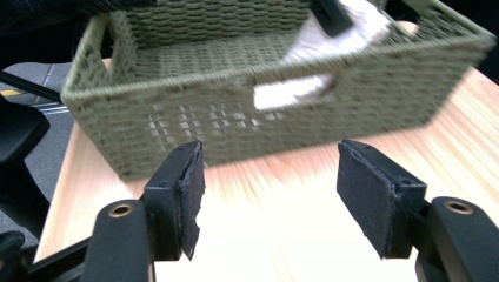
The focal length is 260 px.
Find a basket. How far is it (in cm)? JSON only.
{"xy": [200, 49], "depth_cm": 42.2}
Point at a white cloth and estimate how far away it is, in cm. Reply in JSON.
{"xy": [314, 45], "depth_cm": 25.8}
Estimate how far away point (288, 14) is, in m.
0.435
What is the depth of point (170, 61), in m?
0.402
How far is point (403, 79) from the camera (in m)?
0.251
